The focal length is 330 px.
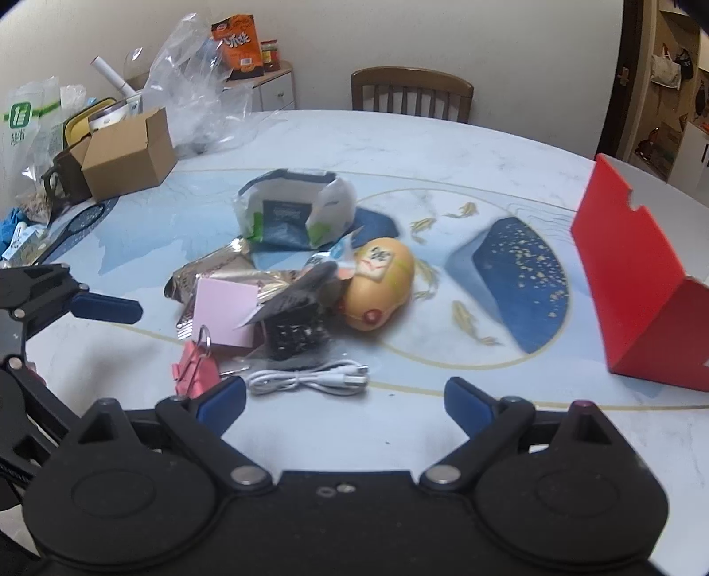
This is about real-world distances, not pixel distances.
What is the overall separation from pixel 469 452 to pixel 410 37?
4.314 ft

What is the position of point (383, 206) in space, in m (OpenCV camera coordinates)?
(0.041, -0.106, 0.353)

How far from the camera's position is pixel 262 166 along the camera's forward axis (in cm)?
44.0

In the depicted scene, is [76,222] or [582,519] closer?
[582,519]

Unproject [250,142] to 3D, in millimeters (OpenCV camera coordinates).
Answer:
(-170, -282, 517)

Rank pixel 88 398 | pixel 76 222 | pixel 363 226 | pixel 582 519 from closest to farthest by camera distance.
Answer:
pixel 582 519 < pixel 88 398 < pixel 363 226 < pixel 76 222

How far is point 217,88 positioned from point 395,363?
710 mm

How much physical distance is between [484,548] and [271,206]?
0.292 m

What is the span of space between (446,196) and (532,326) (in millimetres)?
200

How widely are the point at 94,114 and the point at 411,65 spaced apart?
3.482 ft

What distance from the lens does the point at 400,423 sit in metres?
0.191

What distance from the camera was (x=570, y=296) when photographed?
0.846 ft

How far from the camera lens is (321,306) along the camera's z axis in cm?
21.1

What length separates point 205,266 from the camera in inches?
8.97

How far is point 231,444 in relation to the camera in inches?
7.16

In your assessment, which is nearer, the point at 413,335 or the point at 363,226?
the point at 413,335

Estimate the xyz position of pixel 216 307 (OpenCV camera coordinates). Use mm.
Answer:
(-86, 4, 206)

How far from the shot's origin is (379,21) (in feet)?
2.862

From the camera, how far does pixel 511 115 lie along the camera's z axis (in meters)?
1.016

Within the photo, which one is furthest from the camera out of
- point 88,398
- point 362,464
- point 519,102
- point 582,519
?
point 519,102

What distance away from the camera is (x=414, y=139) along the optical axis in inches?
19.66

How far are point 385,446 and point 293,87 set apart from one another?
1364 millimetres

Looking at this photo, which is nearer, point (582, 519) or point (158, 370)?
point (582, 519)
